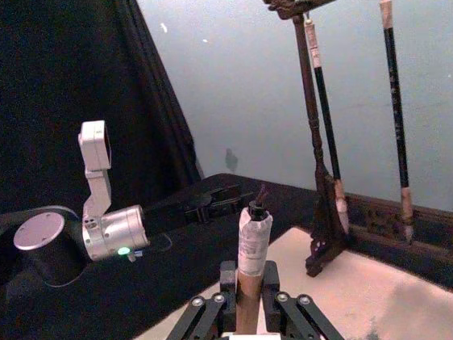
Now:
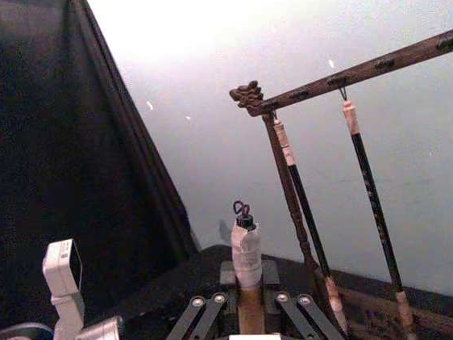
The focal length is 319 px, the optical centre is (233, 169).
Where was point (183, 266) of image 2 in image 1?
[188, 191]
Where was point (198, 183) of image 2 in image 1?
[208, 112]
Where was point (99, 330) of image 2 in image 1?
[123, 214]
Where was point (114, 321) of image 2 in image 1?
[135, 208]
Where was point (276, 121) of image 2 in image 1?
[307, 21]
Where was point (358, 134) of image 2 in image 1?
[391, 29]
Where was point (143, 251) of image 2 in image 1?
[149, 176]
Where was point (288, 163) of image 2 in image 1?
[315, 65]
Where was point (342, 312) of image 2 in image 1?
[347, 213]
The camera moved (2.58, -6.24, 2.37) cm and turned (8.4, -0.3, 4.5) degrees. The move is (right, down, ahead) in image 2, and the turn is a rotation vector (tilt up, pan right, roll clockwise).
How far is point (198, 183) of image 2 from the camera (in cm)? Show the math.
Match in image 1: (208, 112)
Lens distortion: small
Corrected for the turn = (208, 112) rotated by (-8.4, 0.3, -4.5) degrees = (208, 161)
Parallax in y = 161 - 183 = -22 px
Pixels from centre = 161 - 169 = -8 px
Depth = (focal length · move down - pixels from centre · move ahead) / parallax = (319 · (-6.24) - (-8) · 2.37) / (-22) = (-1990.56 - (-18.96)) / (-22) = -1971.6 / (-22) = 89.6 cm
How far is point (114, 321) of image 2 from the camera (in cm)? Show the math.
Match in image 1: (135, 208)
Lens distortion: small
Corrected for the turn = (135, 208) rotated by (-8.4, 0.3, -4.5) degrees = (139, 264)
Parallax in y = 264 - 321 = -57 px
Pixels from centre = 264 - 169 = 95 px
Depth = (focal length · move down - pixels from centre · move ahead) / parallax = (319 · (-6.24) - 95 · 2.37) / (-57) = (-1990.56 - 225.15) / (-57) = -2215.71 / (-57) = 38.9 cm
